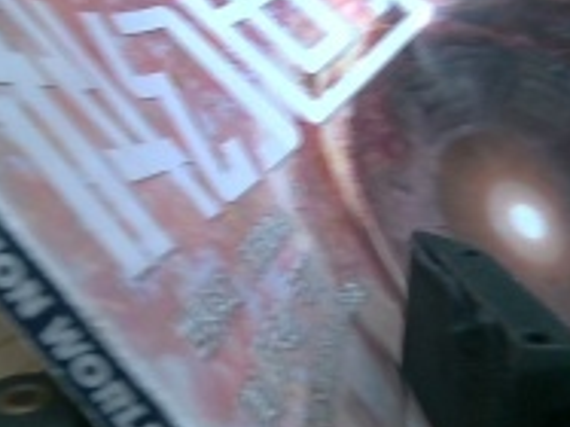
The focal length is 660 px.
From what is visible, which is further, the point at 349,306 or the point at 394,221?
the point at 394,221

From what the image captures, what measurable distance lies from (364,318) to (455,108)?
0.251 feet

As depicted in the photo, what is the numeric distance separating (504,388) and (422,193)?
0.224ft

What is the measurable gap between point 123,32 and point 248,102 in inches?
1.03

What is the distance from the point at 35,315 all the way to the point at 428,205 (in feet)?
0.299

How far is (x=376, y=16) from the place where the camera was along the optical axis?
167mm

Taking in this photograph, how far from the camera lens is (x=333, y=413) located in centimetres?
8.8

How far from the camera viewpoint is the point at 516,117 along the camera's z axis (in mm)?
168

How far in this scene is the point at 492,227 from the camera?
0.141 meters

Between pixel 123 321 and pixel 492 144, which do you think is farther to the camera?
pixel 492 144

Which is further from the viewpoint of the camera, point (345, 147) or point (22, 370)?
point (345, 147)

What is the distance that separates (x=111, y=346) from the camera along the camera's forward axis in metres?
0.062

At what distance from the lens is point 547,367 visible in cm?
7.1

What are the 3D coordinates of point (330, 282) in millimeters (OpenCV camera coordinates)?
(7, 11, 103)

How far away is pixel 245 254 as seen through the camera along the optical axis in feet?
0.312

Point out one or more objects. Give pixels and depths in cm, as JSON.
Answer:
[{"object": "magazine", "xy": [217, 144], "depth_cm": 10.9}]

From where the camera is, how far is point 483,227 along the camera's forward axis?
0.140 metres

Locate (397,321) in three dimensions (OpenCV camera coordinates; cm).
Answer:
(1.8, 1.7, 10.7)
